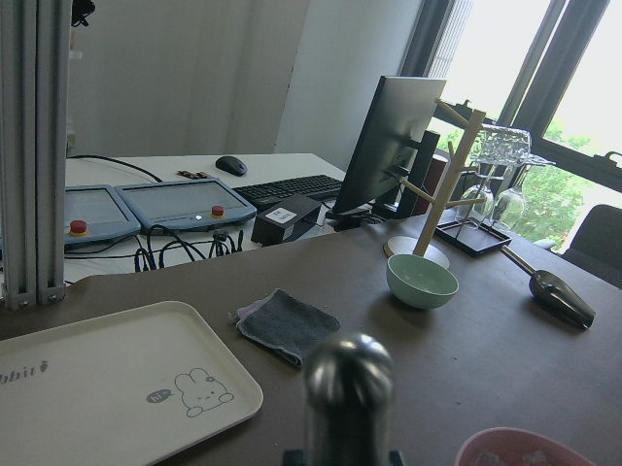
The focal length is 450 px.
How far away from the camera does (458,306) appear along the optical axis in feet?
2.842

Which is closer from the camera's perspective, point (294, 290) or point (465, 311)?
point (294, 290)

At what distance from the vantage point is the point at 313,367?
5.40 inches

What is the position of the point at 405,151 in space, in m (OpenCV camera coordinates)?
(0.254, -0.226, 1.221)

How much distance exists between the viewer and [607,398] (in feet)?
2.381

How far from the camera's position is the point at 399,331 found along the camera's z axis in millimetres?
743

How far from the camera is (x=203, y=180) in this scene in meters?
1.264

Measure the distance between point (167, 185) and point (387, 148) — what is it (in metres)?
0.574

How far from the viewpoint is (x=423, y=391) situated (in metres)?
0.631

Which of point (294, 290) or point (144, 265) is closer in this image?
point (294, 290)

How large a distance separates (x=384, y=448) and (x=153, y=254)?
2.505ft

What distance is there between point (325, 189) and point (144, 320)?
938 mm

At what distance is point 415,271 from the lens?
876mm

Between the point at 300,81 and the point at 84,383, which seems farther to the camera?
the point at 300,81

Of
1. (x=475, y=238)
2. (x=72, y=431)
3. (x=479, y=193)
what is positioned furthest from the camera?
(x=475, y=238)

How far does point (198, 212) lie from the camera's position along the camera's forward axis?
109.7 centimetres

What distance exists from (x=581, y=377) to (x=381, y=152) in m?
0.607

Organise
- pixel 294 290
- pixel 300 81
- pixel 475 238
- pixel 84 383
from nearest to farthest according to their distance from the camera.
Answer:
pixel 84 383
pixel 294 290
pixel 475 238
pixel 300 81

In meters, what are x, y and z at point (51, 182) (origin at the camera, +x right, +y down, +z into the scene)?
(-0.299, -0.062, 0.520)

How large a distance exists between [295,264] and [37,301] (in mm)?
421

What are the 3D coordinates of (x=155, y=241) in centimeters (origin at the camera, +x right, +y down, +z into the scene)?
(-33.6, 1.2, 97.7)

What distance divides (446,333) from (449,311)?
0.253 ft

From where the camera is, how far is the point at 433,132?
113.9 cm
